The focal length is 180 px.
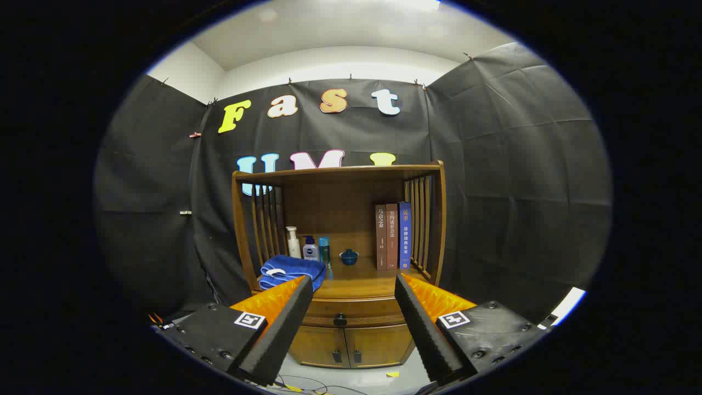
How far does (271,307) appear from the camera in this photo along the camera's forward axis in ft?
0.279

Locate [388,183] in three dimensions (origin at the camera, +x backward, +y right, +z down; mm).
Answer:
(-752, 142, -104)

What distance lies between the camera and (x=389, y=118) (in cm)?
114.4

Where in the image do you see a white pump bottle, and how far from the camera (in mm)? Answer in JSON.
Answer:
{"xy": [293, 242], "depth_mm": 634}

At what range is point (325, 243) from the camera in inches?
24.71

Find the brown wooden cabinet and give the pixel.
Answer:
[340, 258]

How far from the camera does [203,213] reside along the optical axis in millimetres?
966

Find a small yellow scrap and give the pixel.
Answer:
[393,374]

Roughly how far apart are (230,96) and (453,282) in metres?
2.441

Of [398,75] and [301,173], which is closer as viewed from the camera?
[301,173]

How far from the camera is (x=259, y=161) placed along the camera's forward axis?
41.40 inches

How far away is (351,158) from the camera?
43.96 inches

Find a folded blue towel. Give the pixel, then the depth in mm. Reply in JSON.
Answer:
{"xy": [290, 271], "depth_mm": 479}

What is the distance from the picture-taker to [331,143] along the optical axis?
110.7cm

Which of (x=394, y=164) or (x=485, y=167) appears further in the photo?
(x=394, y=164)

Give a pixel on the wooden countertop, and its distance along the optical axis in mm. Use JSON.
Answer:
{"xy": [358, 282], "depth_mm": 516}

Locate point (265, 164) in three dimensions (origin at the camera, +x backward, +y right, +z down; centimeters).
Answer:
(-105.7, -59.1, -30.7)

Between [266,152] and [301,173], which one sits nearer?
[301,173]

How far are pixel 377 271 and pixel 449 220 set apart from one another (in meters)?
0.688

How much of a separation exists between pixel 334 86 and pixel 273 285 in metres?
1.504

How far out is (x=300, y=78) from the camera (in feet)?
3.578

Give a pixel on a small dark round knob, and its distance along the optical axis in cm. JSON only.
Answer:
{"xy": [340, 319], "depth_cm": 39.9}

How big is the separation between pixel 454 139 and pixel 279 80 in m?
1.487
